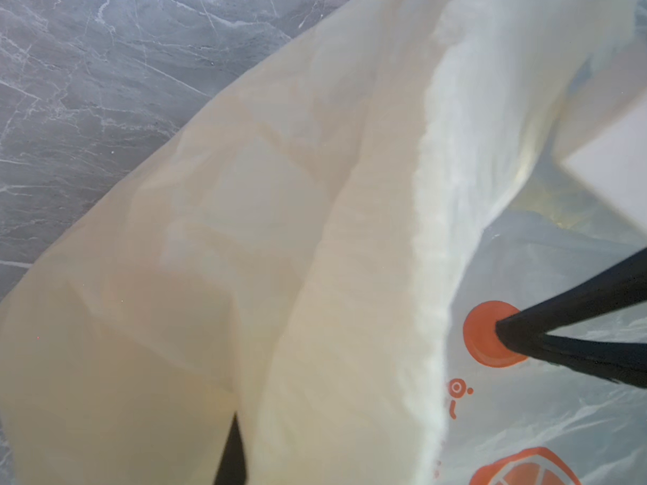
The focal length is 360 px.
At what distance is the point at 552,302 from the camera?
15.9 centimetres

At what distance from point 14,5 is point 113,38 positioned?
76mm

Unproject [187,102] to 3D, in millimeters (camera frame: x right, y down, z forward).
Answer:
(-114, -109, 275)

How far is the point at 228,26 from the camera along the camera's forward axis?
306mm

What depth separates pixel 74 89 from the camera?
23.7 cm

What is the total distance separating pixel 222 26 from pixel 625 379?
0.339 metres

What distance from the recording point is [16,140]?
0.703ft

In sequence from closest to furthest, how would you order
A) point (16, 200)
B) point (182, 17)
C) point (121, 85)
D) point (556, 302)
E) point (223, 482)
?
point (223, 482)
point (556, 302)
point (16, 200)
point (121, 85)
point (182, 17)

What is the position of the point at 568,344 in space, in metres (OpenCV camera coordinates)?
(0.095, 0.037, 0.169)

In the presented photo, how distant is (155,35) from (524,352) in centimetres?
32.3

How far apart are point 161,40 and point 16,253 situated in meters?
0.194

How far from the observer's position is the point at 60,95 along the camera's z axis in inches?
9.15

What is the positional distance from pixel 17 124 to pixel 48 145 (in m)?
0.026

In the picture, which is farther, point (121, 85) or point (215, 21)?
point (215, 21)

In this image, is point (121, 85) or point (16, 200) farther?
point (121, 85)

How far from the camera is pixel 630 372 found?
6.34 inches

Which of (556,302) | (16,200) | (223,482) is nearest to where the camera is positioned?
(223,482)

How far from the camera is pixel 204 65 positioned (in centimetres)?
28.8

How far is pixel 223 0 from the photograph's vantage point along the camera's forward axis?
1.016 feet

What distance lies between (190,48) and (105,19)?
71mm

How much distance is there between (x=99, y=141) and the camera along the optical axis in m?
0.239

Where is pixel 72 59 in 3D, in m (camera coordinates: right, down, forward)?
(-0.196, -0.134, 0.241)
